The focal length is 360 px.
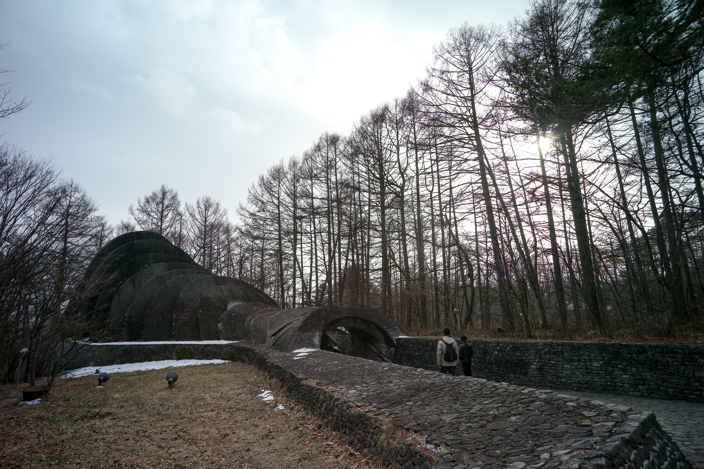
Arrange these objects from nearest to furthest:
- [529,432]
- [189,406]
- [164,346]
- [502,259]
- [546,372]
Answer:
1. [529,432]
2. [189,406]
3. [546,372]
4. [502,259]
5. [164,346]

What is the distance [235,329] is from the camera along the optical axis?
2094 cm

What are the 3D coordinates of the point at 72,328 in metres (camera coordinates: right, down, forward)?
(-9.70, 3.27, 12.64)

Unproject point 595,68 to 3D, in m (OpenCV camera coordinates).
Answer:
(5.73, -3.90, 8.58)

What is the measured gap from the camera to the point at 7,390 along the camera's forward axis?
42.7ft

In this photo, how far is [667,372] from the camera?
27.7 feet

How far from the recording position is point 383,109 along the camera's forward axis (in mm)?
22125

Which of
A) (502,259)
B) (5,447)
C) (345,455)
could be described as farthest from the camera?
(502,259)

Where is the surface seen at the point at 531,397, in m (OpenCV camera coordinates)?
(2.28, 2.07, 4.63)

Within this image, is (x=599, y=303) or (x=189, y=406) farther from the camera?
(x=599, y=303)

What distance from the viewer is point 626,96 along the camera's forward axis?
7.04 metres

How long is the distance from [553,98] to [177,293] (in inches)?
893

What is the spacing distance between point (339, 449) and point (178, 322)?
763 inches

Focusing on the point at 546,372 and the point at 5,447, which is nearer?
the point at 5,447

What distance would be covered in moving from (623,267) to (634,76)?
9376 mm

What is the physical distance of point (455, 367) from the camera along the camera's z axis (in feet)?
37.8

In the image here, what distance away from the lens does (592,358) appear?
32.4ft

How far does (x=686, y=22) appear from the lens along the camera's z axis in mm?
5098

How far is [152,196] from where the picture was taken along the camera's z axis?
31828 millimetres

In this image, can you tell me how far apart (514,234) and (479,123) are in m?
4.63

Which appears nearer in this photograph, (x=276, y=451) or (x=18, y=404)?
(x=276, y=451)

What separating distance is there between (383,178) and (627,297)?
40.3 ft

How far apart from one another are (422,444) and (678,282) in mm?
10991
